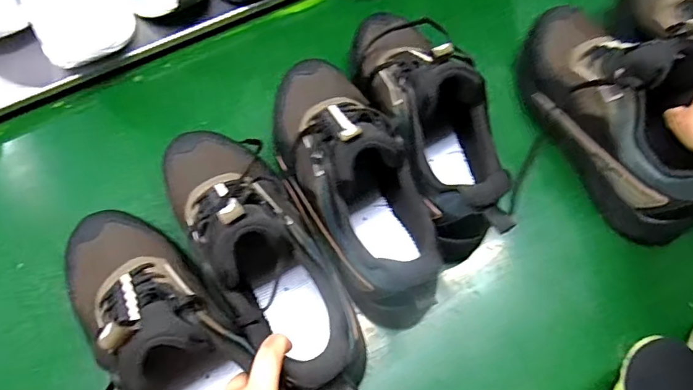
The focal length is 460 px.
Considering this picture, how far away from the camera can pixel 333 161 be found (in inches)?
14.60

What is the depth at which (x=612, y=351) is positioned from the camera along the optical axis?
1.423 ft

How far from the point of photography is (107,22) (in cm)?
53.1

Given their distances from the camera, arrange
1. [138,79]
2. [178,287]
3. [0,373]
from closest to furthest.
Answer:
[178,287] < [0,373] < [138,79]

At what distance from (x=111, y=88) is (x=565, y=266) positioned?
0.542 m

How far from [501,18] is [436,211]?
33.6cm

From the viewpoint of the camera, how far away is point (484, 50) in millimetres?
587

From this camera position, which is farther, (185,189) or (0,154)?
(0,154)

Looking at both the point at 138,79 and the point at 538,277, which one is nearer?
the point at 538,277

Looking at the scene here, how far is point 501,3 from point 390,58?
0.242 meters

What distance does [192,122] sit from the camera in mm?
542

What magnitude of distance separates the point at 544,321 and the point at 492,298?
55 millimetres

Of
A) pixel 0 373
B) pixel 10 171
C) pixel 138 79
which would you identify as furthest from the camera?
pixel 138 79

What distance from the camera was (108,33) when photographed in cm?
52.7

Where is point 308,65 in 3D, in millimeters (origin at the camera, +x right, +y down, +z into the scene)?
(-40, -138, 504)

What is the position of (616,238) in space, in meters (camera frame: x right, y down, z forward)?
(0.281, 0.046, 0.474)

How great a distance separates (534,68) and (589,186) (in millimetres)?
150

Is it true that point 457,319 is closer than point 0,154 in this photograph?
Yes

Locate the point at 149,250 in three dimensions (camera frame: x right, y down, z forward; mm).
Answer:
(-176, 51, 417)

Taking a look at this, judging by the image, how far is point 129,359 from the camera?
0.944 feet

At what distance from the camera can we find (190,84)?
564 mm

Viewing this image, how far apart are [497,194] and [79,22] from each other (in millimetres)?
474

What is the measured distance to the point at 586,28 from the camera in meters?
0.510
